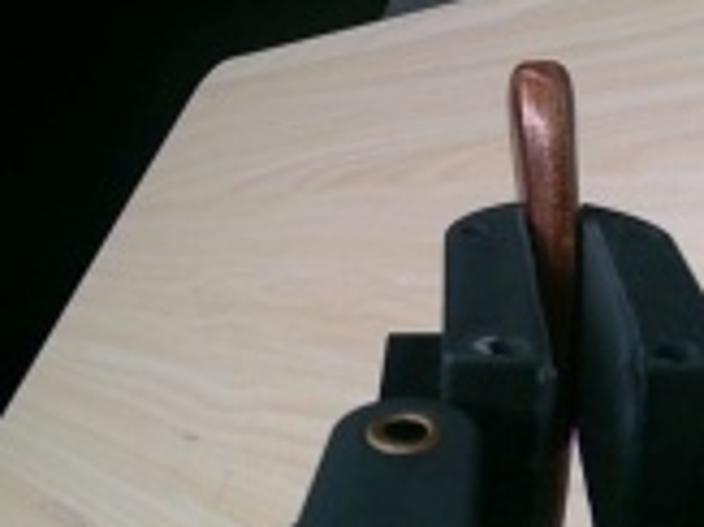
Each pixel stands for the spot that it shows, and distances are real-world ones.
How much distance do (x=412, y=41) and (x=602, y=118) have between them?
172 mm

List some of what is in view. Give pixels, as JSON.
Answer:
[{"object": "brown wooden spoon", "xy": [537, 149]}]

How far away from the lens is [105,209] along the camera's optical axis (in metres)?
1.315

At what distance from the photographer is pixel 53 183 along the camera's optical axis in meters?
1.263

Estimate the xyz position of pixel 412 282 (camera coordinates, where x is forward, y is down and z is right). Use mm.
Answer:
(397, 8, 26)

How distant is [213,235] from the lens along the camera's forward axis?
55.1cm

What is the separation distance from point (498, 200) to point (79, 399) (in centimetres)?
29.6

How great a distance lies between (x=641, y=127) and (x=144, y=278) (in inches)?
13.40

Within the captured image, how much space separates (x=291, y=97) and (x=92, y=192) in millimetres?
783

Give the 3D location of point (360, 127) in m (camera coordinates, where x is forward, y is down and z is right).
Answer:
(0.498, -0.073, 0.005)

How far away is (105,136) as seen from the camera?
130.4 cm

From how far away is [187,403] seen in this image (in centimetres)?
47.5

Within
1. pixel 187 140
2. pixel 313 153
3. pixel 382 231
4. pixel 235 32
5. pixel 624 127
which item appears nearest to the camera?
pixel 624 127

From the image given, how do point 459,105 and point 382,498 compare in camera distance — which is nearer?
point 382,498

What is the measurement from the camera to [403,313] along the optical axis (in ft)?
1.276

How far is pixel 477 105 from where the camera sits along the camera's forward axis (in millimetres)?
429

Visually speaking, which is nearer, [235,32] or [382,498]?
[382,498]

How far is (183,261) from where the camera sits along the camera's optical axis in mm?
560
